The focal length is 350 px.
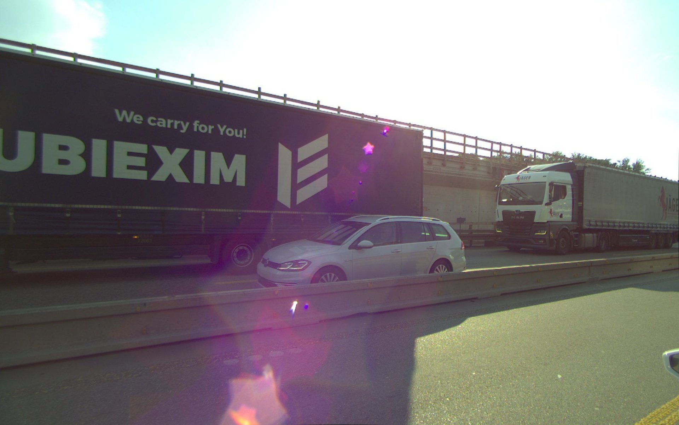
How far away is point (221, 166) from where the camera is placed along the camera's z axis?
7.83 meters

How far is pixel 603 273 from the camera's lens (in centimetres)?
915

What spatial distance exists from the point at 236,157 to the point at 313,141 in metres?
2.04

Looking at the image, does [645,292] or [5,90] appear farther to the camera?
[645,292]

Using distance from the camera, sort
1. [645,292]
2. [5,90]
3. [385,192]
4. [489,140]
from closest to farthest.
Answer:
[5,90] → [645,292] → [385,192] → [489,140]

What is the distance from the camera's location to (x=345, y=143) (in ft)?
31.0

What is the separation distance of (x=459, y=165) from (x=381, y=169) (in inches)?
501

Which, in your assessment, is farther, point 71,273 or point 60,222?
point 71,273

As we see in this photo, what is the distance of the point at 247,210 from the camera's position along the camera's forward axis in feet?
26.7

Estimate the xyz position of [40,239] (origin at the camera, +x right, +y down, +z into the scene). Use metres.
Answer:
(-5.79, 0.44, 6.67)

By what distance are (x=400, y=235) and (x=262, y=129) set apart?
13.3 feet

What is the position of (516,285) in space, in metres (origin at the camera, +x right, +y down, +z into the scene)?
(3.59, 1.40, 7.16)

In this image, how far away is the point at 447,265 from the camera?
7.32 meters

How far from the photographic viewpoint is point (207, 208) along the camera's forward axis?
7.65 m

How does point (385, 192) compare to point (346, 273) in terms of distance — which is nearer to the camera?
point (346, 273)

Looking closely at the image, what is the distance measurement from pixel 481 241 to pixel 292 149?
1482 centimetres

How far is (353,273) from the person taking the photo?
19.9 feet

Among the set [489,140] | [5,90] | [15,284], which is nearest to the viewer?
[5,90]

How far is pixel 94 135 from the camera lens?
6643 mm

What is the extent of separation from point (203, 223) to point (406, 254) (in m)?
4.41

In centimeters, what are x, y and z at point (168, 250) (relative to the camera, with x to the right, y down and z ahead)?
(-366, 72, 732)

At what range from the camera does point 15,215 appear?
6092 millimetres

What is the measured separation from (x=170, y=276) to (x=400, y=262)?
196 inches
